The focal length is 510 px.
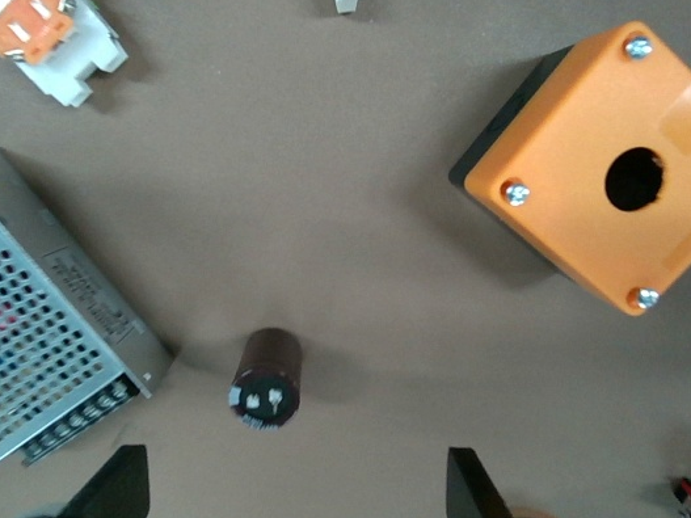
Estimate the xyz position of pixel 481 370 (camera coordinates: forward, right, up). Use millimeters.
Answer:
(262, 70, -58)

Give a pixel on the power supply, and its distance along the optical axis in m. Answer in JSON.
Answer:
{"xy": [4, 303], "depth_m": 0.203}

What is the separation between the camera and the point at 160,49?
21.9 cm

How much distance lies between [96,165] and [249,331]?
10.5cm

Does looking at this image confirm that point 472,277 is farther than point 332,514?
No

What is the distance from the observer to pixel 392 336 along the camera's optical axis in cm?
25.5

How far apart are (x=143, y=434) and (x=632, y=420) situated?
262 millimetres

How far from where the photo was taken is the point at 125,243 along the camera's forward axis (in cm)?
23.8

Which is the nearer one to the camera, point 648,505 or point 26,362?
point 26,362

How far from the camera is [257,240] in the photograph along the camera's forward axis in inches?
9.49

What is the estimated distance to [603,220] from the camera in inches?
7.08

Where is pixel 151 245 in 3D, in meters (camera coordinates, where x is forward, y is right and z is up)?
(0.239, -0.092, 0.006)

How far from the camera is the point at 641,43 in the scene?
0.166 metres

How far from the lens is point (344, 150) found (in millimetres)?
233

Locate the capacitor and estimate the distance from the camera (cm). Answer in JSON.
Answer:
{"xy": [266, 377], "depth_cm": 20.8}

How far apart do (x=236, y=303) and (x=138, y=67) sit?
0.114 meters

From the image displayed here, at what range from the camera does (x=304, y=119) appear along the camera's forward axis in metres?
0.229

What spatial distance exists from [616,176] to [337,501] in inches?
8.45

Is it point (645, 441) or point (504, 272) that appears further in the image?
point (645, 441)
